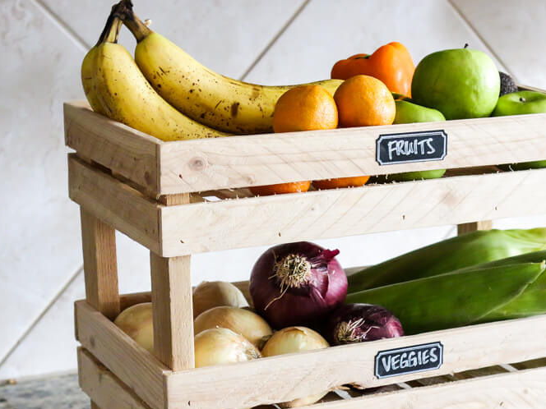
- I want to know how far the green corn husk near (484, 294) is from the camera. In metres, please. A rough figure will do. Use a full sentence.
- The z-distance from the camera to the green corn husk near (484, 294) is 1.4 m.
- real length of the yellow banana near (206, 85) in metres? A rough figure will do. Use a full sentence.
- At its longest, the yellow banana near (206, 85) measures roughly 0.2 m.
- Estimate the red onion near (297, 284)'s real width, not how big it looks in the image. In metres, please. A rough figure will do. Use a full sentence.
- From the image, the width of the red onion near (297, 284) is estimated at 0.1 m.
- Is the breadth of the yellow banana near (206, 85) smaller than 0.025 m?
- No.
